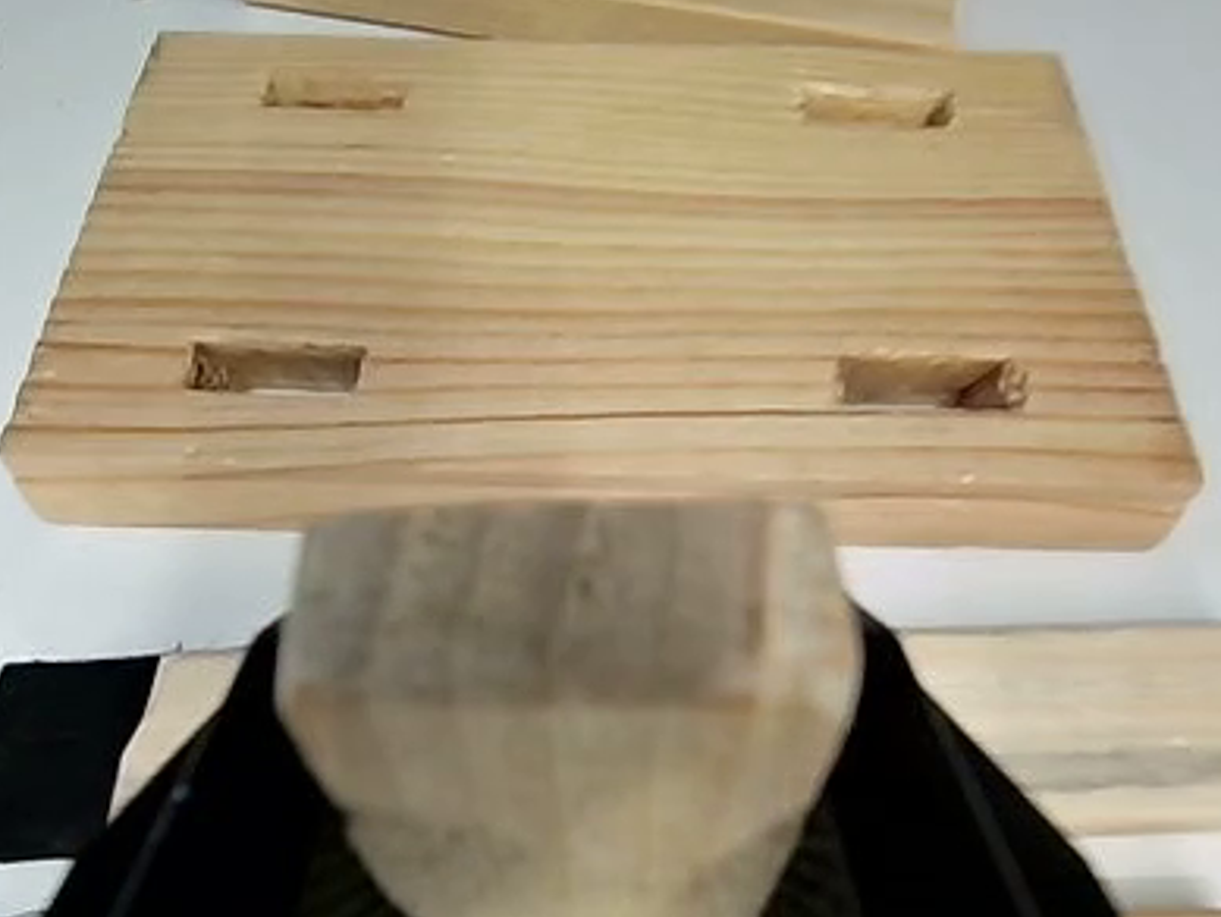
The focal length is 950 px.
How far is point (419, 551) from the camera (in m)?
0.06
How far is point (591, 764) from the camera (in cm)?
6.3
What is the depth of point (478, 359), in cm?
19.5
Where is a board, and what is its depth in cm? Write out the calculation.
Pixel: (378, 274)
Endpoints: (68, 276), (1141, 303)
Span in the image = √((1141 - 68)² + (303 - 276)²) = 1073 px
Physical span ≈ 22.8 cm
Depth = focal length × physical span / span in the image = 950 × 22.8 / 1073 = 20.2 cm
